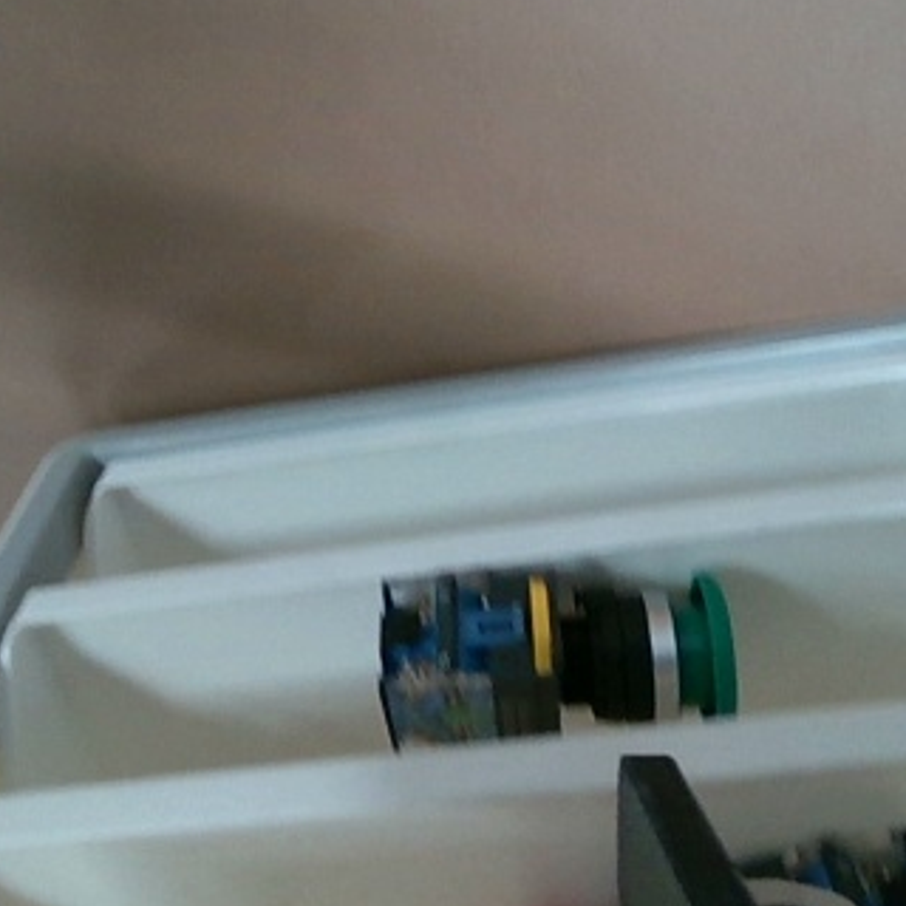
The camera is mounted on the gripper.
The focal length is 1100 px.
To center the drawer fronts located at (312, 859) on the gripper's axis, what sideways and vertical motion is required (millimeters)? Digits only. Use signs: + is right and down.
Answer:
-2, 33
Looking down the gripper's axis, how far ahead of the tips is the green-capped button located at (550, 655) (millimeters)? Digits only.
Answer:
67
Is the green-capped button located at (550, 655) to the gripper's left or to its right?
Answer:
right
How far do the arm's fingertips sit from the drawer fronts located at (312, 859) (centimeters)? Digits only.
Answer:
5.1
